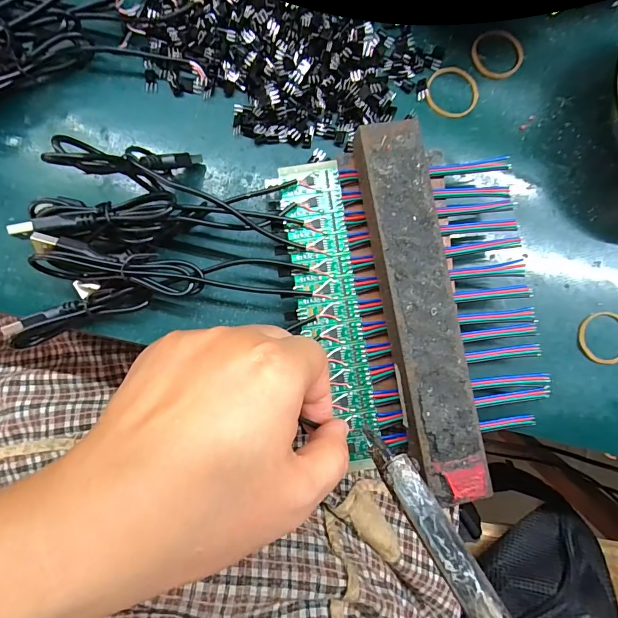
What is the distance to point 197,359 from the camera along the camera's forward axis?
14.7 centimetres

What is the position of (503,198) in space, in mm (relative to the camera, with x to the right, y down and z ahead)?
(110, -63, 224)

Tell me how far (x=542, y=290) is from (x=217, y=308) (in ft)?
0.634

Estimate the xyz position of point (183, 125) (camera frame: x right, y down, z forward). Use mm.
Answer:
(-74, -107, 232)

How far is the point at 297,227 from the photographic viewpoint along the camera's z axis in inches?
8.45

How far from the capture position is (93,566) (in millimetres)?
113

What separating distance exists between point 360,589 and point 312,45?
0.322 m

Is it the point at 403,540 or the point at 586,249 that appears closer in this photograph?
the point at 586,249

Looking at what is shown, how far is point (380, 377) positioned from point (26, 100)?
25.1 cm

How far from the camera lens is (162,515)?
4.67 inches

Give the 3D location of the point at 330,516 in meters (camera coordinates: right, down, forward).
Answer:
(0.016, 0.150, 0.286)

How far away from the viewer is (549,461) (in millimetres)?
686

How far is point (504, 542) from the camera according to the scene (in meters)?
0.421

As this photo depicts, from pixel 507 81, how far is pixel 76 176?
0.871 ft

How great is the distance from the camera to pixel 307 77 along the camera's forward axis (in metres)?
0.227

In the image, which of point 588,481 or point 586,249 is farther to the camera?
point 588,481

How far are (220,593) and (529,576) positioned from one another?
13.31 inches

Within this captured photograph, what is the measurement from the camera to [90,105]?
22.9cm

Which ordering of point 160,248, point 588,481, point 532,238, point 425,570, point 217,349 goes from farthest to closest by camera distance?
1. point 588,481
2. point 425,570
3. point 532,238
4. point 160,248
5. point 217,349

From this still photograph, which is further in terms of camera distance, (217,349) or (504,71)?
(504,71)

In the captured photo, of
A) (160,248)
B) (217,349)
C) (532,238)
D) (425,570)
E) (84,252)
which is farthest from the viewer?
(425,570)

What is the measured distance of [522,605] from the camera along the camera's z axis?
1.238 feet

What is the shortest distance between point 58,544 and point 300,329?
0.432 feet
